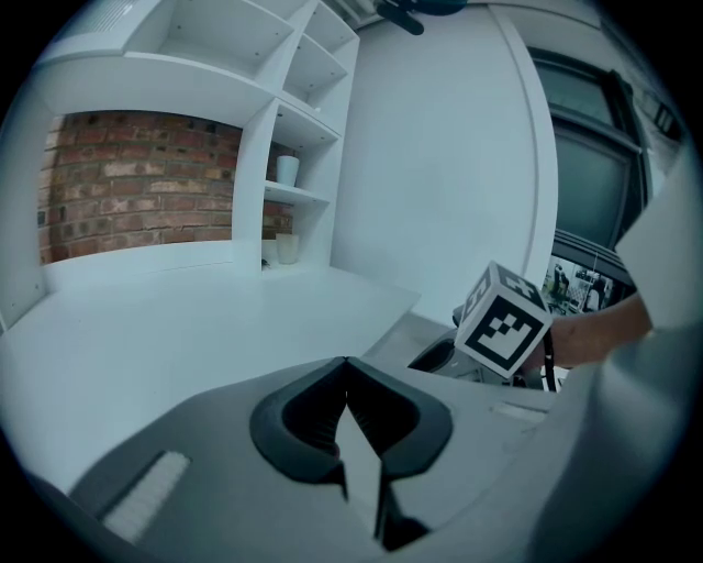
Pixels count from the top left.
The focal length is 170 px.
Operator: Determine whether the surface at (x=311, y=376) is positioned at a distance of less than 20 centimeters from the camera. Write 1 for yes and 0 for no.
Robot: 1
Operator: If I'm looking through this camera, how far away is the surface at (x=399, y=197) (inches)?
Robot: 29.6 inches
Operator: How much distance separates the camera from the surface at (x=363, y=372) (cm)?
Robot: 8.6 centimeters
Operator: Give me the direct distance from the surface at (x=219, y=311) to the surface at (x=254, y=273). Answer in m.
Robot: 0.211 meters
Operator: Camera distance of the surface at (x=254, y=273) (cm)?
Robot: 42.4 centimeters
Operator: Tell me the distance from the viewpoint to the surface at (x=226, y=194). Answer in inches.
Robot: 20.5 inches
